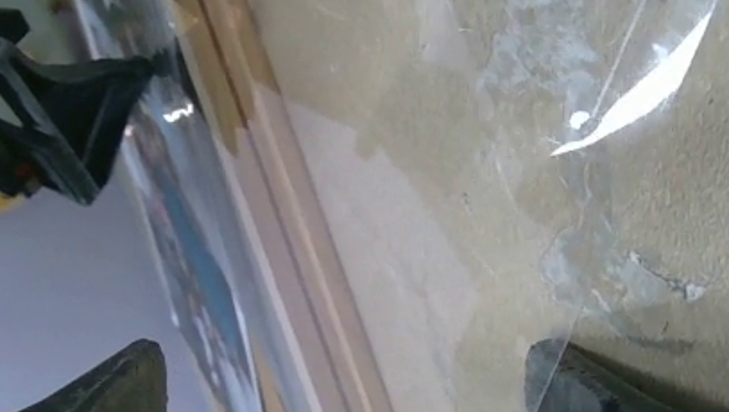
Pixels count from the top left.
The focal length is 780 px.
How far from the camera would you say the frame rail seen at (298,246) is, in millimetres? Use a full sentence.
Looking through the camera, the frame rail seen at (298,246) is about 274 mm away.
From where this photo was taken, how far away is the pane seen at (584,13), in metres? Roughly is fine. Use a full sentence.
Seen from the camera, the pane seen at (584,13) lies at a depth of 0.11 m.
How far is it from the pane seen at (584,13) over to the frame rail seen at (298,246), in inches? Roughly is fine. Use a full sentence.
Taking depth into account, the pane seen at (584,13) and the frame rail seen at (298,246) are 7 in apart.
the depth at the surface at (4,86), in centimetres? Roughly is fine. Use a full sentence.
The camera sees the surface at (4,86) at a depth of 32 cm.
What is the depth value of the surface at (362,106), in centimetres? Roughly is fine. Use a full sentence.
Along the camera's viewing axis, the surface at (362,106) is 19 cm out.
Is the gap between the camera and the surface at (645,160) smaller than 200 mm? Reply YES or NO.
YES
